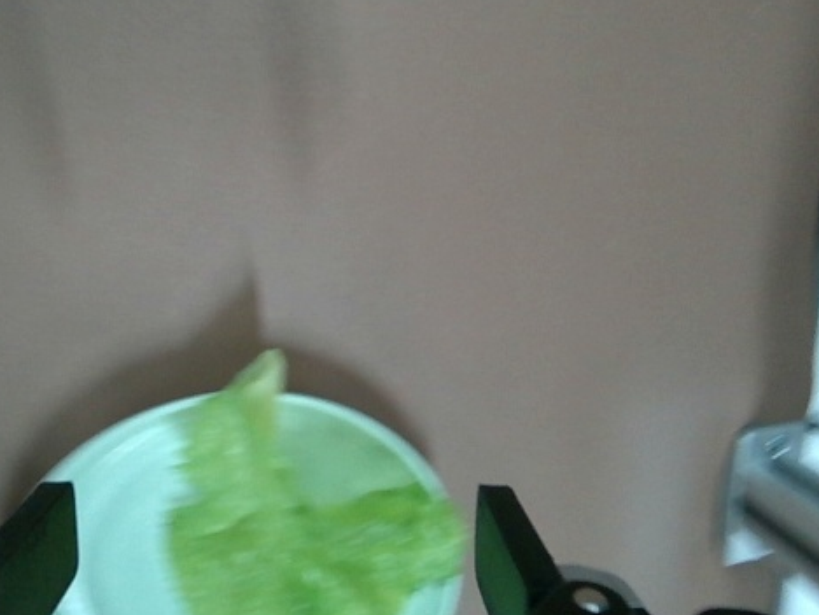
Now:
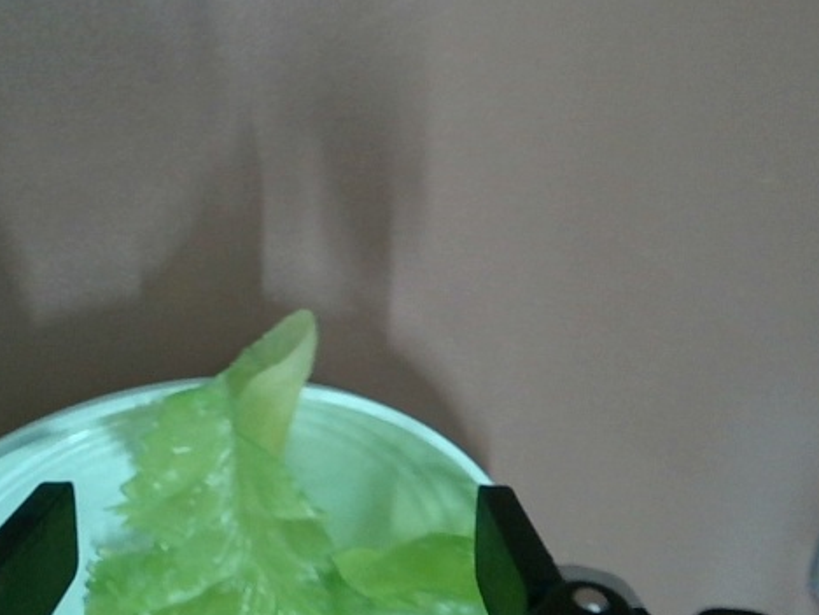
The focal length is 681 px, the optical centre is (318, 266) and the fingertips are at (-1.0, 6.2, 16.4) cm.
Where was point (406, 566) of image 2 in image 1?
[361, 510]
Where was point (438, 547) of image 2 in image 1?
[380, 498]
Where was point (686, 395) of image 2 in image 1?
[575, 395]
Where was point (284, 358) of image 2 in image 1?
[259, 377]
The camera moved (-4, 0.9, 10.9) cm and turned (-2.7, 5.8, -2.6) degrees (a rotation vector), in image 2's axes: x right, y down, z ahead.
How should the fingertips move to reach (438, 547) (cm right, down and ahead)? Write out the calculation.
In image 1: (380, 498)
Lens distortion: small
Corrected for the turn = (380, 498) rotated by (2.7, -5.8, 2.6) degrees = (301, 463)
Disparity in x = 301 - 438 = -137 px
Pixels from centre = 301 - 318 = -17 px
Depth = (focal length * move right - pixels from centre * move ahead) / disparity = (681 * (-4) - (-17) * 10.9) / (-137) = (-2724 - (-185.3)) / (-137) = -2538.7 / (-137) = 18.5 cm
Right of the camera = (x - centre x) * depth / focal length = (438 - 318) * 18.5 / 681 = 3.3 cm
Down from the camera = (y - centre y) * depth / focal length = (547 - 266) * 18.5 / 681 = 7.6 cm
From the fingertips = (right, down, depth) - fingertips = (3.3, 7.6, 18.5) - (-1.0, 6.2, 16.4) = (4.3, 1.4, 2.1) cm
If I closed now, would that point be between the fingertips? no
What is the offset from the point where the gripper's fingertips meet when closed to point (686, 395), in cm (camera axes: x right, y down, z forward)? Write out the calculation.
In image 1: (575, 395)
Lens distortion: small
Corrected for the turn = (575, 395) rotated by (2.7, -5.8, 2.6) degrees = (492, 368)
Disparity in x = 492 - 686 = -194 px
Pixels from centre = 492 - 318 = 174 px
Depth = (focal length * move right - pixels from centre * move ahead) / disparity = (681 * (-4) - 174 * 10.9) / (-194) = (-2724 - 1896.6) / (-194) = -4620.6 / (-194) = 23.8 cm
Right of the camera = (x - centre x) * depth / focal length = (686 - 318) * 23.8 / 681 = 12.9 cm
Down from the camera = (y - centre y) * depth / focal length = (395 - 266) * 23.8 / 681 = 4.5 cm
From the fingertips = (right, down, depth) - fingertips = (12.9, 4.5, 23.8) - (-1.0, 6.2, 16.4) = (13.9, -1.7, 7.4) cm
If I closed now, would that point be between the fingertips? no
